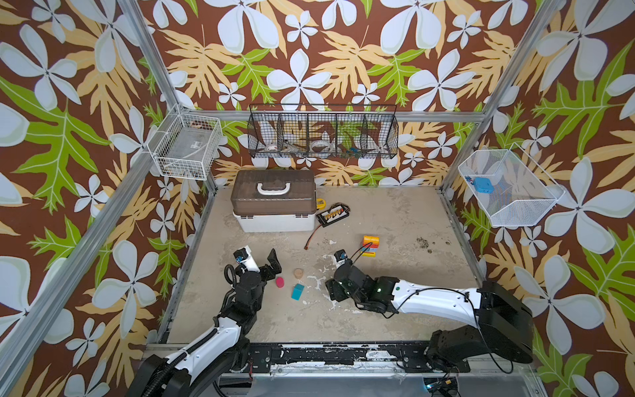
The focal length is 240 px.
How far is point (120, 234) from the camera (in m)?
0.670
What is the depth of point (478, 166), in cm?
102.4
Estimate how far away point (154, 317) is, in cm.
82.1
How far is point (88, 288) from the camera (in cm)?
57.3
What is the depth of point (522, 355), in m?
0.422
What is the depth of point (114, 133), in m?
0.651
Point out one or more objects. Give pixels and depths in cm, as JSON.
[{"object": "white wire basket", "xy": [185, 147], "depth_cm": 86.9}, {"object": "blue object in basket", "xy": [482, 185], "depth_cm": 87.1}, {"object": "black charging board", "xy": [338, 211], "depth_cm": 111.0}, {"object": "red black cable", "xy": [307, 246], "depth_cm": 101.2}, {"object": "brown lid white toolbox", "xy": [276, 200], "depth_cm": 89.1}, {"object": "black base rail", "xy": [380, 357], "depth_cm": 76.5}]
